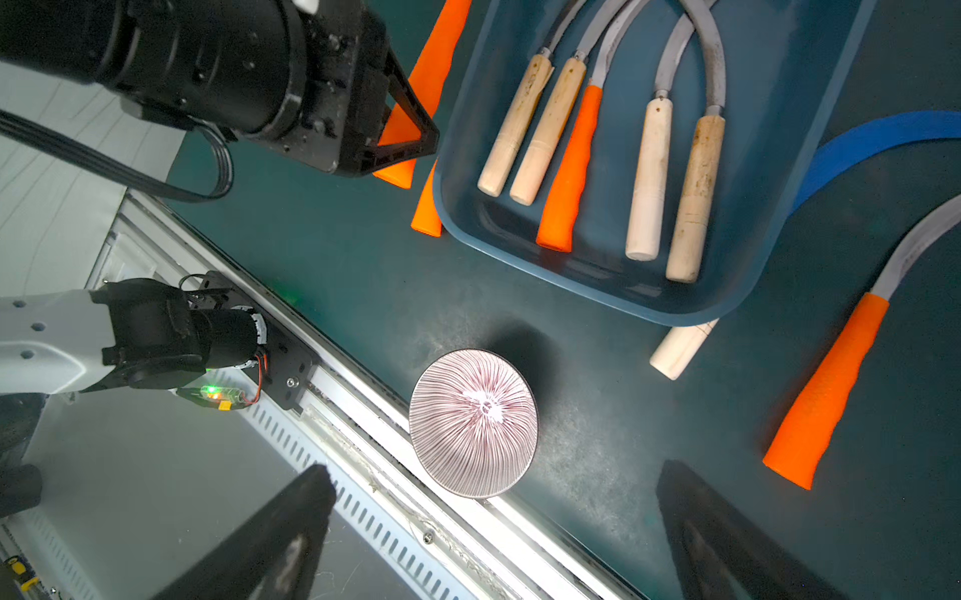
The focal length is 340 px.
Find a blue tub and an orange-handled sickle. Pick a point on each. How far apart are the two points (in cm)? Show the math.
Blue tub: pixel (792, 42), depth ≈ 27.5 cm
Orange-handled sickle: pixel (555, 234), depth ≈ 30.1 cm
Difference in the image plane ≈ 23.6 cm
Depth difference = 30.1 − 27.5 = 2.6 cm
Straight-line distance = √(difference in the image plane² + depth difference²) = √(23.6² + 2.6²) = 23.7 cm
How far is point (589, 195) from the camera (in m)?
0.318
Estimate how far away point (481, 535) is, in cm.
33.1
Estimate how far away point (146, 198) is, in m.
0.483
